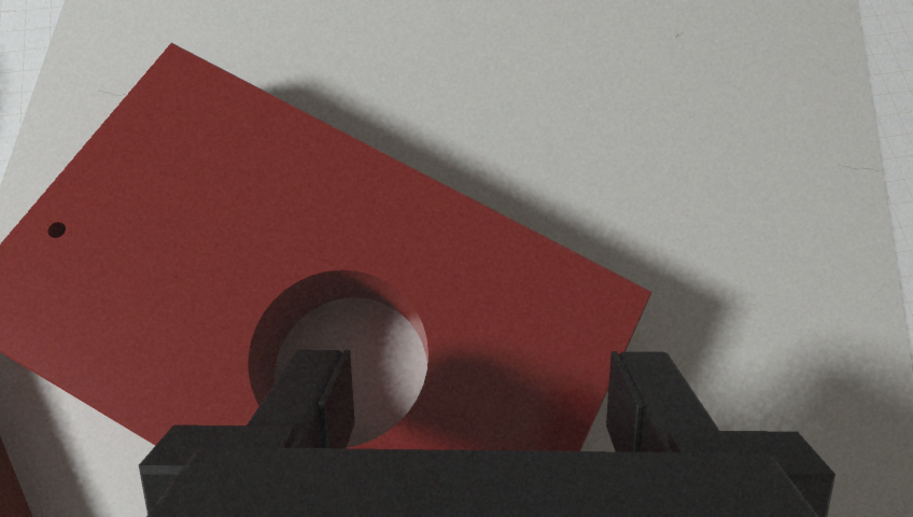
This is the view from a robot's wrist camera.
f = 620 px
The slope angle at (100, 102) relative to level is 0°.
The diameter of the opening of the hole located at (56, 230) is 5 mm.
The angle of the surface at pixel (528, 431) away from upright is 90°.
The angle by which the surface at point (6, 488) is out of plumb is 0°.
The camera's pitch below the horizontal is 72°.
